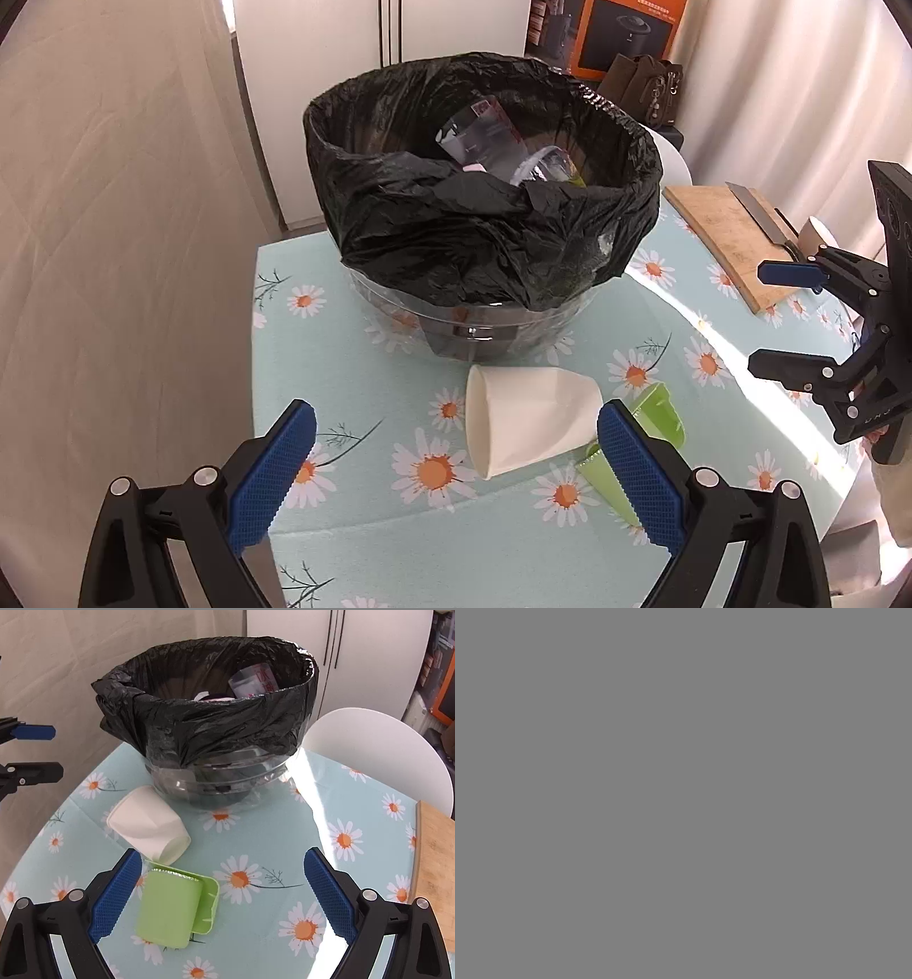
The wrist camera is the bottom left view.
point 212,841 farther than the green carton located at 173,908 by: 0.08 meters
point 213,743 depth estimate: 0.17 meters
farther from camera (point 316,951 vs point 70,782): point 70,782
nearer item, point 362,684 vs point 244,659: point 244,659
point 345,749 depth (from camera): 0.39 meters
